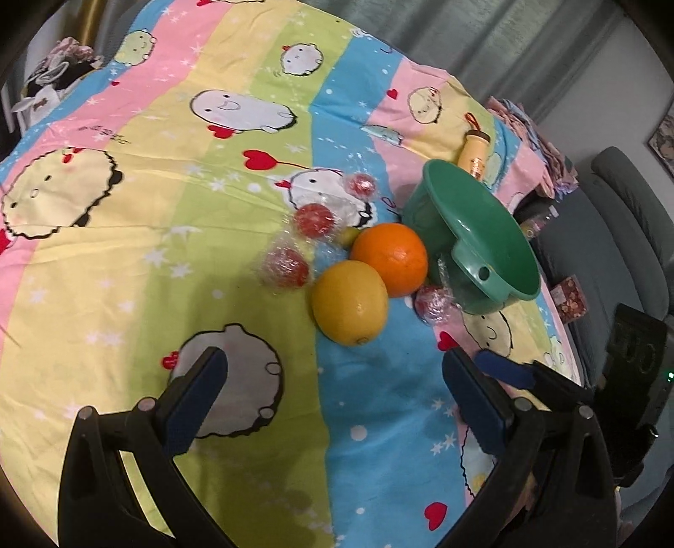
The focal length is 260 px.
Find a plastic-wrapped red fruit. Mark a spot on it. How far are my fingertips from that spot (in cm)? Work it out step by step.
Where the fingertips would meet: pixel (337, 343), depth ≈ 13.1 cm
Plastic-wrapped red fruit: pixel (314, 221), depth ≈ 20.8 cm
Forward = object depth - fingertip depth = 20.8 - 13.1 = 7.7 cm
Right of the fingertips ≈ -1.9 cm
Down from the fingertips ≈ -7.9 cm
Total distance = sqrt(forward^2 + right^2 + down^2) = sqrt(7.7^2 + (-1.9)^2 + (-7.9)^2) = 11.2 cm
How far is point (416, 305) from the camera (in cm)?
23.2
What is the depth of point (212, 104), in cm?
28.0
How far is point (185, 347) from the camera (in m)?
0.13
